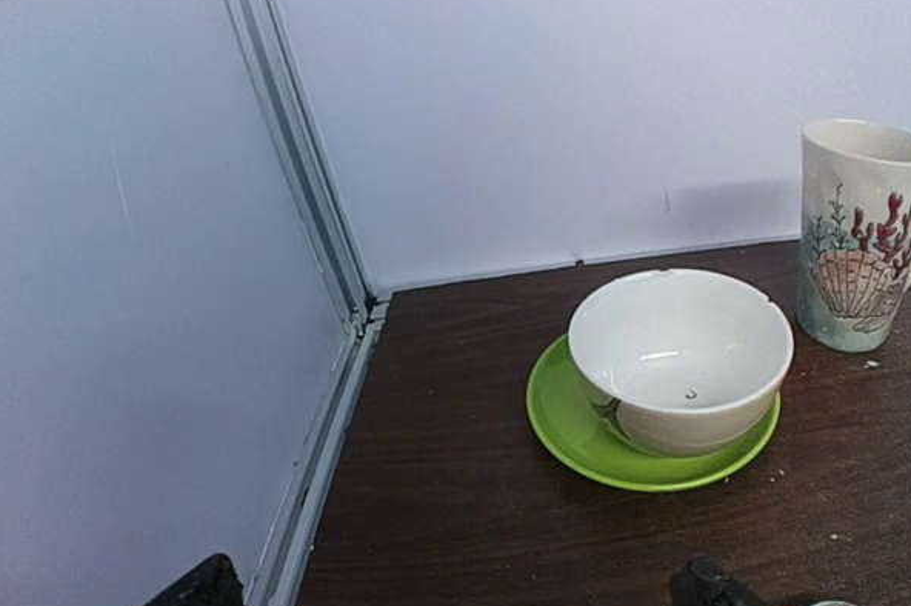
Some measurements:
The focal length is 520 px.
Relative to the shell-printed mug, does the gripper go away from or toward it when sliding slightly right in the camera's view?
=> toward
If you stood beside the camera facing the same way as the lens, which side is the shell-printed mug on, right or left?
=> right
